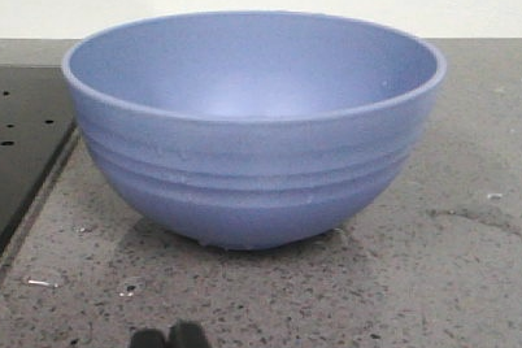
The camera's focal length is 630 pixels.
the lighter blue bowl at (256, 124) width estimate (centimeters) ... 12.0
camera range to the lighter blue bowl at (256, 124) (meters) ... 0.188
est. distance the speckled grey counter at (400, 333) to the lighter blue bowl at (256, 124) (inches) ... 3.6
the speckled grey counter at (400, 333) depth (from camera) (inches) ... 8.6
